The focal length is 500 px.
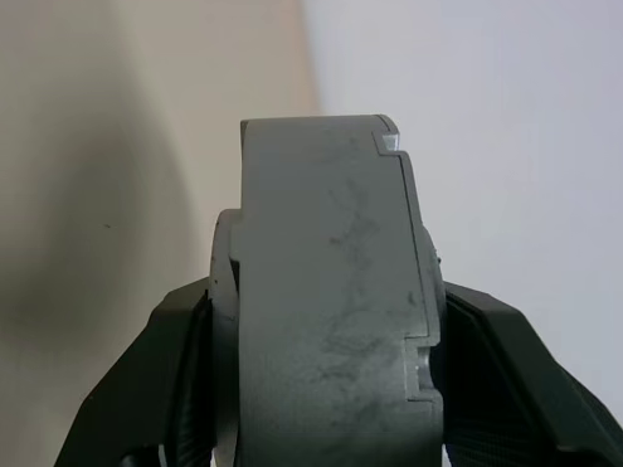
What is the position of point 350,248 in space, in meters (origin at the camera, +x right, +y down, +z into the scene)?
(0.006, 0.002, 0.076)

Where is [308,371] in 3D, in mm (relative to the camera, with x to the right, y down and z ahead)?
(0, 19, 68)

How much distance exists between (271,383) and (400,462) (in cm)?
2.1

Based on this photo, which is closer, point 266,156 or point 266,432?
point 266,432

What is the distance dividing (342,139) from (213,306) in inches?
1.55

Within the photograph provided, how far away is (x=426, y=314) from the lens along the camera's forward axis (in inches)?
2.84

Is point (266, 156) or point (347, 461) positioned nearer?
point (347, 461)

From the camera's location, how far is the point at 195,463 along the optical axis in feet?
0.221

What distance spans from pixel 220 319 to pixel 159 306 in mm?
10

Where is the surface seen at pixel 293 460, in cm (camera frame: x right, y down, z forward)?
(-0.3, 3.2, 6.7)

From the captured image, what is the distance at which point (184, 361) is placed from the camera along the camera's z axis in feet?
0.214

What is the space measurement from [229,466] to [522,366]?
0.049m

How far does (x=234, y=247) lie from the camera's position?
76 millimetres

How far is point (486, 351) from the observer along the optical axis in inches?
2.79

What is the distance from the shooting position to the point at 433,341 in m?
0.071

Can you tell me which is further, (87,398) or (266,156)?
(266,156)

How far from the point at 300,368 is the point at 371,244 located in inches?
0.88

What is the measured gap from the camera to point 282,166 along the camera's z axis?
87mm

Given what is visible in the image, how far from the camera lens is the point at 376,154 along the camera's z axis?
0.294 feet

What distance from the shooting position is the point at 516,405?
0.063 meters

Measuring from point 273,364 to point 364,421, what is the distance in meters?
0.015
